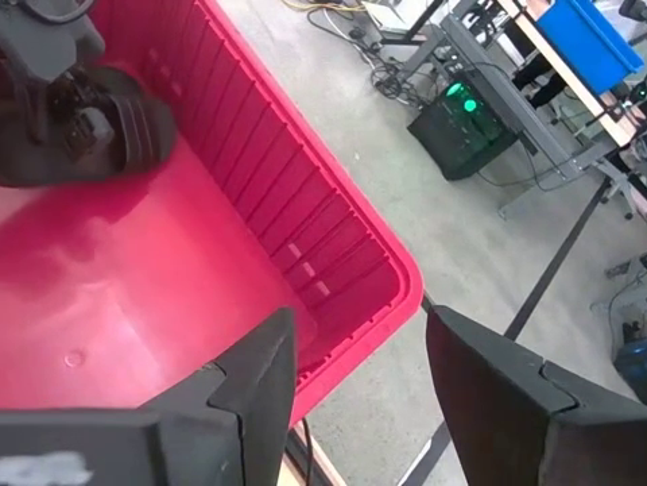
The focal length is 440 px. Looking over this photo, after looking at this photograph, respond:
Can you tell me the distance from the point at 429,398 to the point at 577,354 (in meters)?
1.315

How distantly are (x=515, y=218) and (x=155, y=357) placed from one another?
293.1 cm

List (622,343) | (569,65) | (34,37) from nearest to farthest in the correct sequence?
(34,37) → (569,65) → (622,343)

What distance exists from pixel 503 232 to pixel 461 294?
764mm

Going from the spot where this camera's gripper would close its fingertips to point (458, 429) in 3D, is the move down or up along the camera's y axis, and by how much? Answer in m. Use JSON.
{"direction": "down", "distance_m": 0.018}

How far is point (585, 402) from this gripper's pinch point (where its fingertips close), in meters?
0.055

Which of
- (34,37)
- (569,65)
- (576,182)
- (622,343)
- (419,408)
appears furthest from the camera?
(576,182)

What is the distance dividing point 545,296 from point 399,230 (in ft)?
3.767

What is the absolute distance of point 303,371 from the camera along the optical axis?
423 millimetres

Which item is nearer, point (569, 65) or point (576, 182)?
point (569, 65)

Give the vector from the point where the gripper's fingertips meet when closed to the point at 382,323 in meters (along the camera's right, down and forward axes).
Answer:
(0.048, 0.061, 0.327)

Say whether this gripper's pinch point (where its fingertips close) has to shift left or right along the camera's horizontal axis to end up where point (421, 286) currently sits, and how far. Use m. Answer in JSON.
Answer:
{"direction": "right", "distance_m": 0.098}

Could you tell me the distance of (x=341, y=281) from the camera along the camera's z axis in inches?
22.02

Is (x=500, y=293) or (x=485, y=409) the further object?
(x=500, y=293)

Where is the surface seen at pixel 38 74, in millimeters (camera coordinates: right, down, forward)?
(-217, -128, 330)

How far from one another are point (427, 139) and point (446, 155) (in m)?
0.162

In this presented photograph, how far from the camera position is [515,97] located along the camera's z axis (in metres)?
2.527

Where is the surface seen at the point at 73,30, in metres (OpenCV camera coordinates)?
(-0.221, -0.188, 0.383)

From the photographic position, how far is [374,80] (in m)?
2.893

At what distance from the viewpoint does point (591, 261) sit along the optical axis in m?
3.308

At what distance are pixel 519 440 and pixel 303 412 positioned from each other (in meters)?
0.313

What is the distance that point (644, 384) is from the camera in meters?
2.667

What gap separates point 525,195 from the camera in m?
2.880

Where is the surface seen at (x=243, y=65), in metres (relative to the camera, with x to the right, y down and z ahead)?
(-0.095, -0.210, 0.516)

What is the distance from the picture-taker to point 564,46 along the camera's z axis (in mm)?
2350

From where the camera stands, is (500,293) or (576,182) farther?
(576,182)

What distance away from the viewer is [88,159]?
478 mm
